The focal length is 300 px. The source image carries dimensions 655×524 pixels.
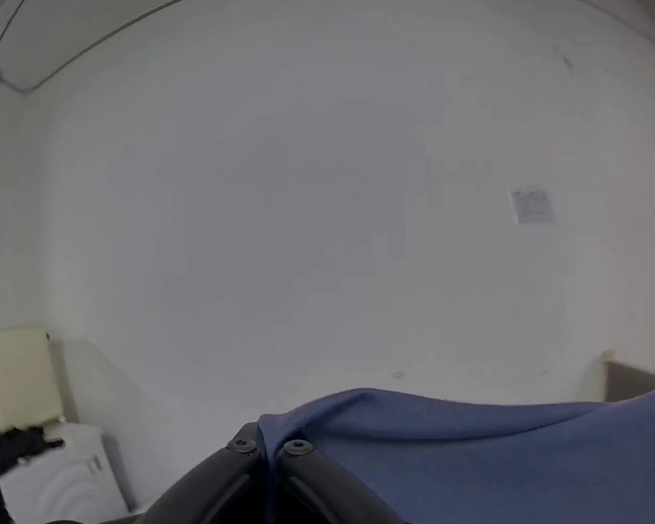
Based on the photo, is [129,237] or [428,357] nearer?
[428,357]

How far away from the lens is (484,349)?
0.95 metres

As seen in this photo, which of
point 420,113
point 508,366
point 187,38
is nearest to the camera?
point 508,366

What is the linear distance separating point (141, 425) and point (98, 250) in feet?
2.66

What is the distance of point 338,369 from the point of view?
3.174ft

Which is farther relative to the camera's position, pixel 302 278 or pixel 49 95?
pixel 49 95

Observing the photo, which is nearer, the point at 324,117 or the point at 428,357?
the point at 428,357

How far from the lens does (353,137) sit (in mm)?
1049

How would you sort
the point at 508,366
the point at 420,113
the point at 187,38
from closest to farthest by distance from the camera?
1. the point at 508,366
2. the point at 420,113
3. the point at 187,38

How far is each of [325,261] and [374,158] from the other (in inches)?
16.28

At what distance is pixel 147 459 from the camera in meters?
0.95

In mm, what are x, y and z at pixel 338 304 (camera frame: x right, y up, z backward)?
(37, -140, -992)

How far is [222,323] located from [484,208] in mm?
1043

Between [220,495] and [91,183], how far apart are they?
5.159 feet

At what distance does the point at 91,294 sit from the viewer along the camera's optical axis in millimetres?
1038

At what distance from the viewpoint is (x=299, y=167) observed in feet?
3.43

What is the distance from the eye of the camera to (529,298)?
3.170 feet

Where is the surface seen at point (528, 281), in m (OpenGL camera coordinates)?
(0.764, -0.052, -0.973)

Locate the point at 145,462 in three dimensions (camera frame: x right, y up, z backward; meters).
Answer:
(-0.788, -0.899, -0.944)

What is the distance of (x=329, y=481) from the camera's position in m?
0.06

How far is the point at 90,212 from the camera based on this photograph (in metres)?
1.08

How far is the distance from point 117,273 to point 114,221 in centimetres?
23.8

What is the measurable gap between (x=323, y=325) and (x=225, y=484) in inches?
37.00
